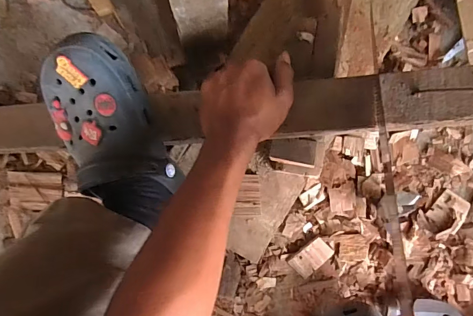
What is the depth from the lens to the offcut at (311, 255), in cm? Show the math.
Edges: (296, 272), (327, 244)
True size across the view ≈ 6.3 cm
Size in pixels = √((327 − 296)² + (272 − 244)²) = 42 px
Focal length ≈ 370 px
Depth = focal length × true size ÷ size in pixels = 370 × 6.3 ÷ 42 = 55.5 cm
